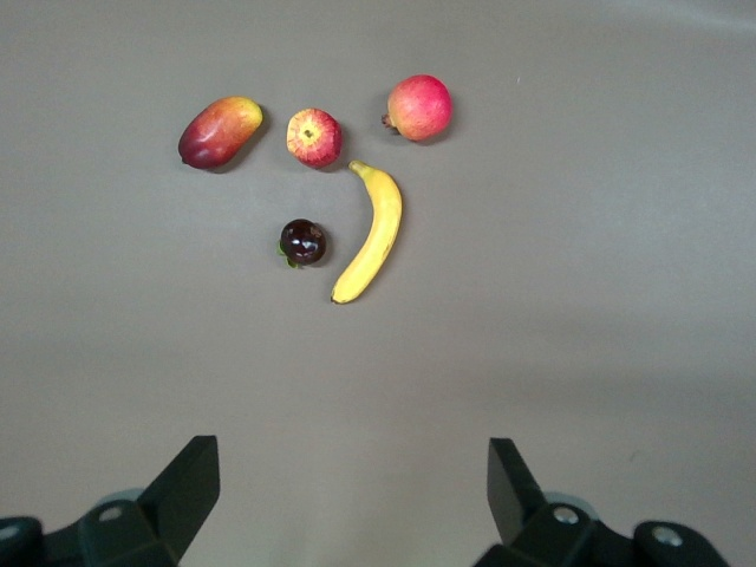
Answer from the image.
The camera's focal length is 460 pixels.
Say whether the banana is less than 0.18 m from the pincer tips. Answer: nope
